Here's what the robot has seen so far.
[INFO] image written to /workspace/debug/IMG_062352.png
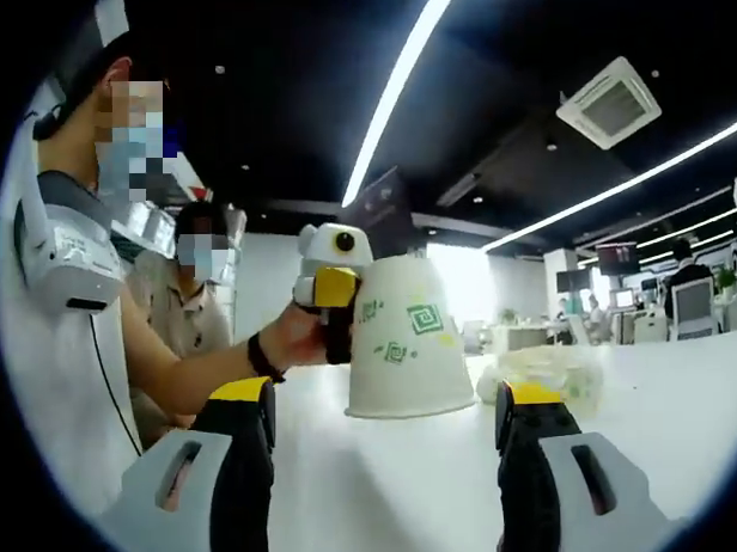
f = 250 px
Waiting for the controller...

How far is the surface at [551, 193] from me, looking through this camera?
Around 3.26 metres.

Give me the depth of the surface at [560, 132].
Around 1.97 metres.

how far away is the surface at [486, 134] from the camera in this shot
Around 2.43 metres.

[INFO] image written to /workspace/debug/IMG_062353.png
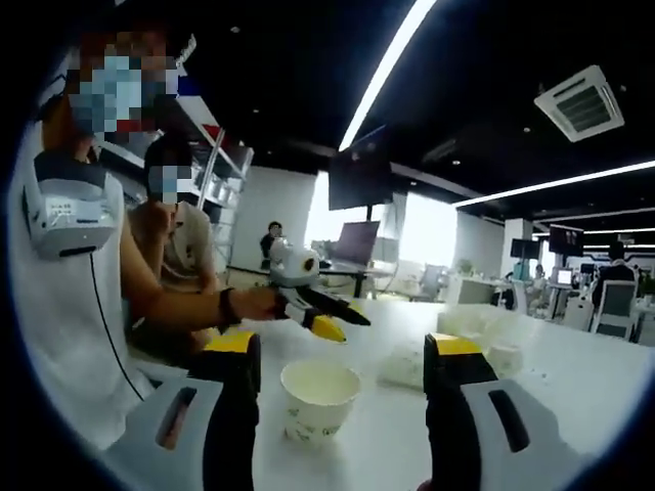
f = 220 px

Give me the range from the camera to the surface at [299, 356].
Around 0.33 metres.

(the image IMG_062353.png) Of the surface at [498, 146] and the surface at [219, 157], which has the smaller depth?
The surface at [219, 157].

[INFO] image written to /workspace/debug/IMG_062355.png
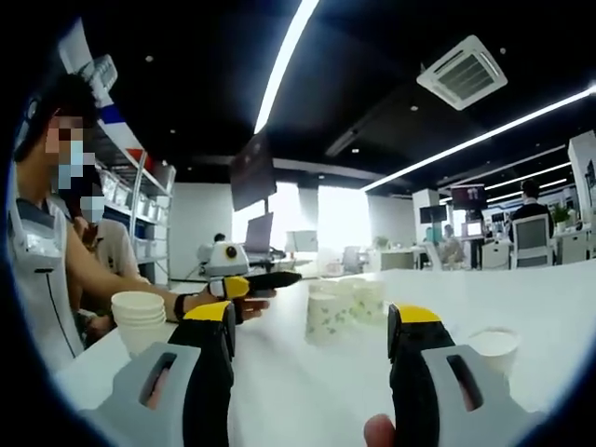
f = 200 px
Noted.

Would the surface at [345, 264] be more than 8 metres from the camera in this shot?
No.

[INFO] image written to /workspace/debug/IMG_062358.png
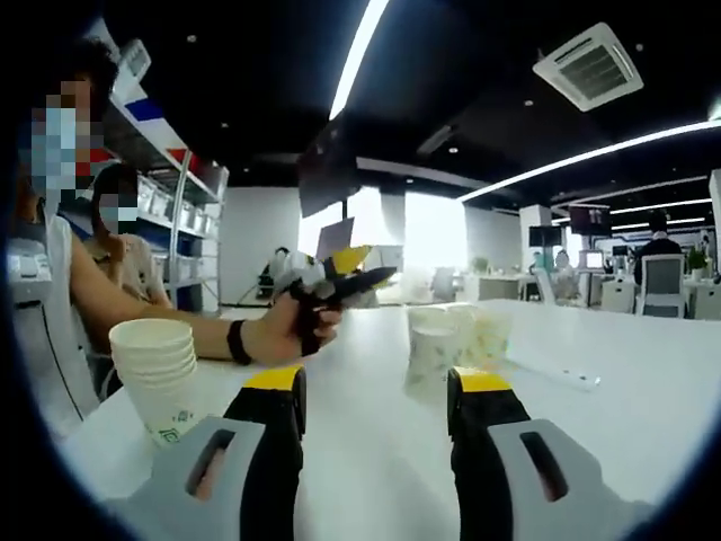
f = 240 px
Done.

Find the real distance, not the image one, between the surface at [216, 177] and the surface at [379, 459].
Around 3.79 metres.

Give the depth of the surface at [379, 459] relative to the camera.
Around 0.15 metres.

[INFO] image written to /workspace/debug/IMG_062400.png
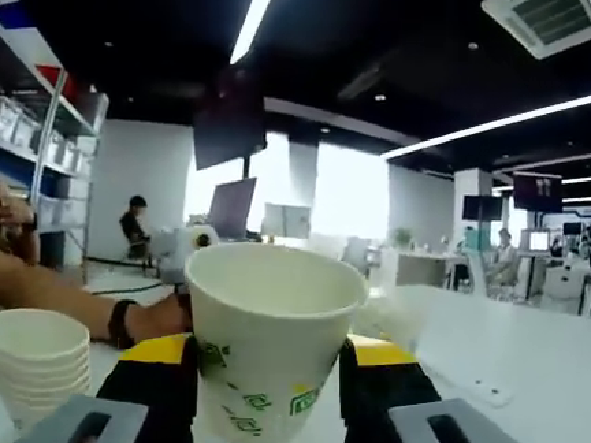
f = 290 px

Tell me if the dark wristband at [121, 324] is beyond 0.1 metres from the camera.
Yes.

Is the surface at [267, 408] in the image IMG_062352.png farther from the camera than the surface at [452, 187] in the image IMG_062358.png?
No.

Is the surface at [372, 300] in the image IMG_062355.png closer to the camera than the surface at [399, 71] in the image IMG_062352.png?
Yes.

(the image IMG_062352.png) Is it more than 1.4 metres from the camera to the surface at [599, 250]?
Yes.

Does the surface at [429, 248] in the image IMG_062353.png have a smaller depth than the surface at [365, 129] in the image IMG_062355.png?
No.

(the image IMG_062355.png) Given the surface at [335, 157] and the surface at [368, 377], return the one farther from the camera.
The surface at [335, 157].

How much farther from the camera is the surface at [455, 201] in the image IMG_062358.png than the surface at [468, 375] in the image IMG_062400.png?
5.33 metres.

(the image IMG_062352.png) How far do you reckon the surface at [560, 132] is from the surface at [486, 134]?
Around 0.96 metres.

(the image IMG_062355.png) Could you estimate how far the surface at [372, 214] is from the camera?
Around 5.48 metres.

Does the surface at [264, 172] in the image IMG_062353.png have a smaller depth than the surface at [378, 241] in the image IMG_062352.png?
No.

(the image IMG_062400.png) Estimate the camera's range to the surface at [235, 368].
Around 0.09 metres.

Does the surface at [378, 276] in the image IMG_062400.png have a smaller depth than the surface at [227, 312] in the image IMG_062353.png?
No.

